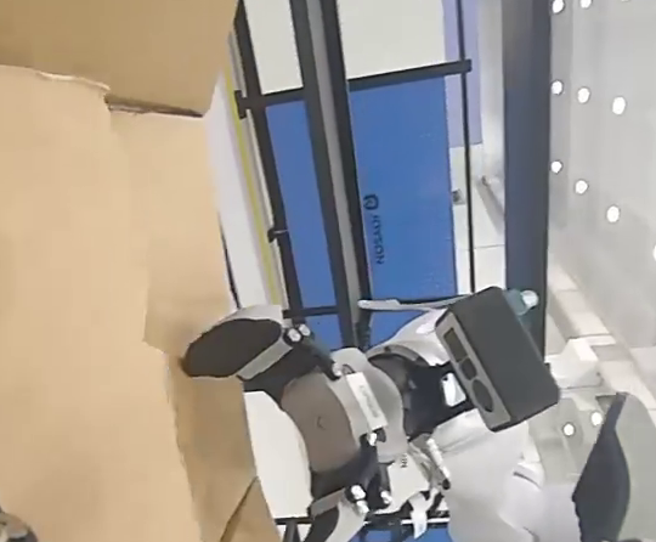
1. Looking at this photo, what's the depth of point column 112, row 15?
21 cm
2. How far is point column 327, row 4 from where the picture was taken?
112 cm
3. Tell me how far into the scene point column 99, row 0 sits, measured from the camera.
20 cm
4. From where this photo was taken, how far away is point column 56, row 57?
19 cm
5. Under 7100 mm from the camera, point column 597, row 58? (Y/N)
Y
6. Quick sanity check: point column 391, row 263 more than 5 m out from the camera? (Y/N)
N
